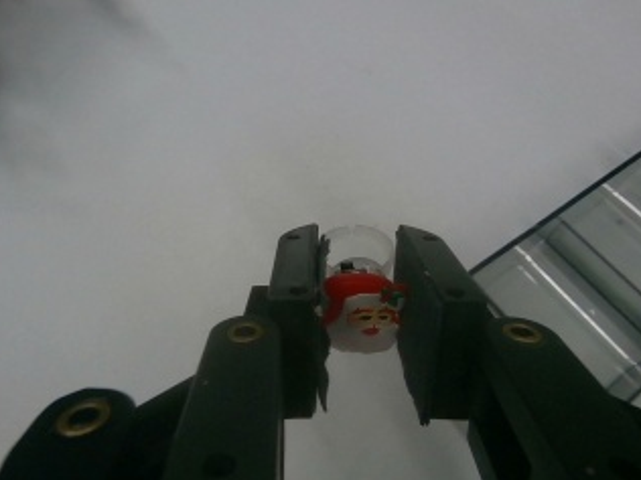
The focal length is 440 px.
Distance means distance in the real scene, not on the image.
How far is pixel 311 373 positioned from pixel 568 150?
0.212 meters

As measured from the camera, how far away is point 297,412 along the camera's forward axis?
82 mm

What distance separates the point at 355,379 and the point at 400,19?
22.4 cm

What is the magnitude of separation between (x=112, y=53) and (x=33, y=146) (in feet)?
0.246

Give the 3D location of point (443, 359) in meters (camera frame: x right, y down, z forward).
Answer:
(0.021, 0.020, 0.074)

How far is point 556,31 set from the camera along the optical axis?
0.275 m

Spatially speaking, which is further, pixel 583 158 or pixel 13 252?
pixel 583 158

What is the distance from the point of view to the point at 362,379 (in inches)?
6.81

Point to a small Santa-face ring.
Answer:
(362, 306)

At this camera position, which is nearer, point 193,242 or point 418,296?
point 418,296

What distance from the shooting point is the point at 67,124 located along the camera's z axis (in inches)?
9.06

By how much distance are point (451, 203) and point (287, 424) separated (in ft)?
0.409

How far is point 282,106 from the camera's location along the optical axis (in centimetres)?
24.0

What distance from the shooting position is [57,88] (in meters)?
0.242

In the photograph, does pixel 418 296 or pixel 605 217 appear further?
pixel 605 217

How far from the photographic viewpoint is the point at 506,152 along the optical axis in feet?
0.751

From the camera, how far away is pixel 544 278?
0.193 metres

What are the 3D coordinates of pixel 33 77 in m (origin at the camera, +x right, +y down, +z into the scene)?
(-0.163, -0.092, 0.246)
